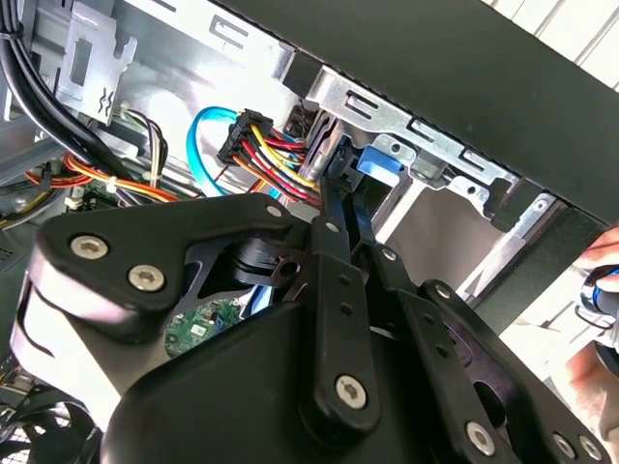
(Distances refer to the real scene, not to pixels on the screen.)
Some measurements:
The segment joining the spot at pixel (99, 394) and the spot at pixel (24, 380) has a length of 39 centimetres.
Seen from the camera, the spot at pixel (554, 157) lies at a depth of 13 centimetres.
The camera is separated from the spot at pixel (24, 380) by 35 centimetres.
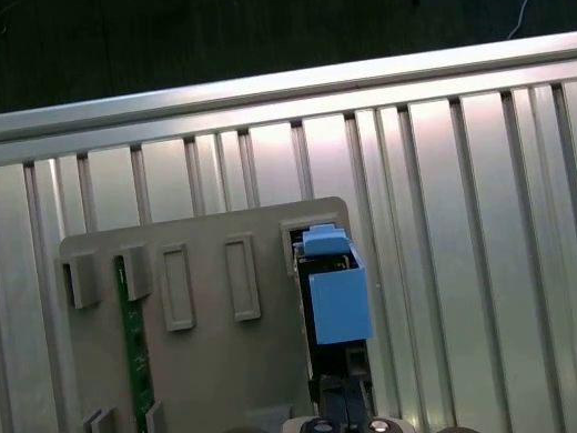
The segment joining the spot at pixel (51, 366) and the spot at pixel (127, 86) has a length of 95 centimetres.
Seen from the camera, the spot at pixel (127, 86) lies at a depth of 113 centimetres.
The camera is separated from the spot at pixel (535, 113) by 32 centimetres.
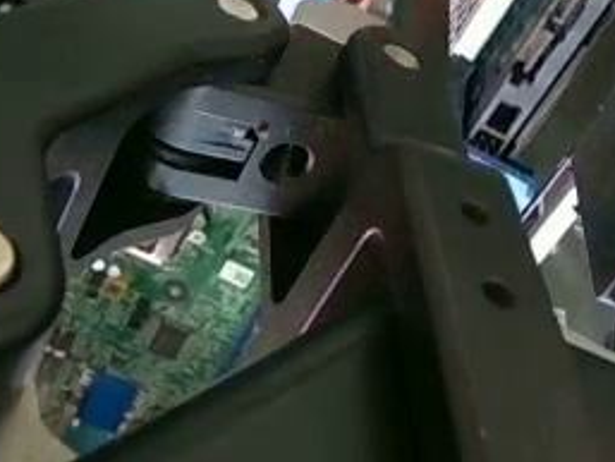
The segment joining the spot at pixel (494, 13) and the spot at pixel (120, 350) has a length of 32 centimetres.
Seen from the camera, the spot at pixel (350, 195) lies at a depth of 10 centimetres.
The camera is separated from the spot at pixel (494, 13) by 19 centimetres.
